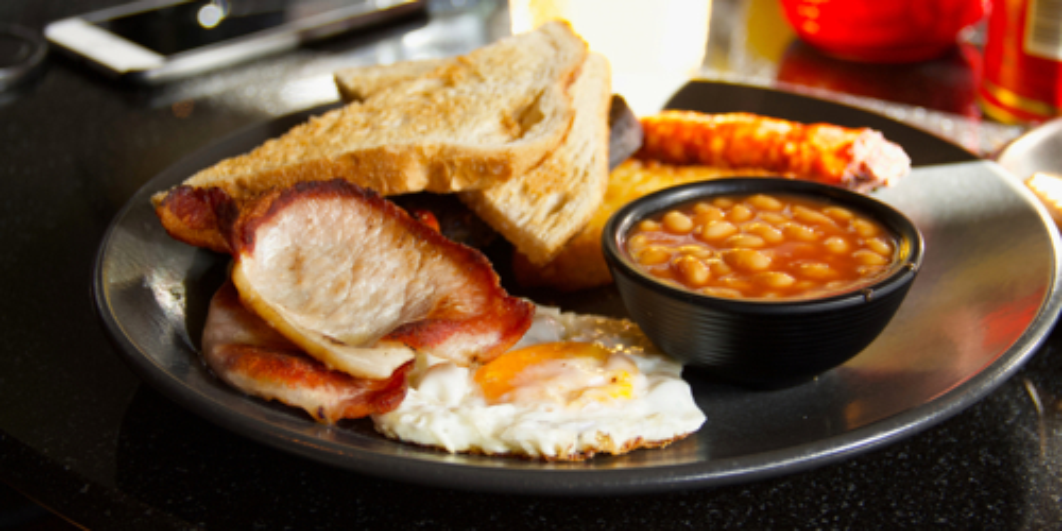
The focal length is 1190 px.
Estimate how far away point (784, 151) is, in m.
0.438
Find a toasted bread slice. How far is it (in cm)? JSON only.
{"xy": [413, 130], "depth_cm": 41.1}
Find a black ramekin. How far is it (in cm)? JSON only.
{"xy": [763, 321], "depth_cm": 31.6}
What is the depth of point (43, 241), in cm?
45.9
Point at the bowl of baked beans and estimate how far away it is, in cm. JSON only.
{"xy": [763, 275], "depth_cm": 33.1}
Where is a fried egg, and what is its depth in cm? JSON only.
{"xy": [551, 396], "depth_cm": 31.8}
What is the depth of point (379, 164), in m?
0.386
